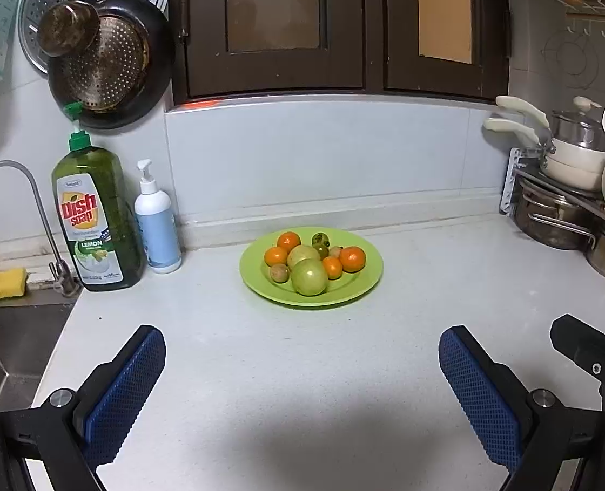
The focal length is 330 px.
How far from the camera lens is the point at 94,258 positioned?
0.437m

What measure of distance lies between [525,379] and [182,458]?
0.380m

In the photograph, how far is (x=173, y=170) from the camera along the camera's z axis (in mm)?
534

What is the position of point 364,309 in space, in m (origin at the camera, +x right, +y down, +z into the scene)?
(0.084, 0.087, 0.442)

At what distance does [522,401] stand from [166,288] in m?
0.501

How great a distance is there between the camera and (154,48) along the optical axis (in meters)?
0.394

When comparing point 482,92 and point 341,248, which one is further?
point 482,92

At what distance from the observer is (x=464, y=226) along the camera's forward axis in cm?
65.6

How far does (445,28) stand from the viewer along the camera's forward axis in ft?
1.859

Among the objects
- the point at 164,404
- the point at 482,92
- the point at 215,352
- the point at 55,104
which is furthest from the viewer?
the point at 482,92

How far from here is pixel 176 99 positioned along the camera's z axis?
0.534 m

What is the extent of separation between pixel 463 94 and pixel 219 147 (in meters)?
0.552

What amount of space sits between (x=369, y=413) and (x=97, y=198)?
0.438 m

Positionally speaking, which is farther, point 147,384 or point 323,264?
point 323,264

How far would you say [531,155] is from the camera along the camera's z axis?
0.629m

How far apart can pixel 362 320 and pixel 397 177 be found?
1.091 feet

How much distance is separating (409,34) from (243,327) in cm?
62.9

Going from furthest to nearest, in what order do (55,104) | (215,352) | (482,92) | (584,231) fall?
(482,92)
(584,231)
(55,104)
(215,352)

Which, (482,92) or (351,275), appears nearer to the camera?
(351,275)

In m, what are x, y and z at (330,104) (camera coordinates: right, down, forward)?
(0.048, -0.243, 0.537)

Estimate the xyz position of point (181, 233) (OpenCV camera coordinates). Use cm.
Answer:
(-22.1, -2.0, 57.9)

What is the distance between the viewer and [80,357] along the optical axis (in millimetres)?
344

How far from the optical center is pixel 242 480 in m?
0.235
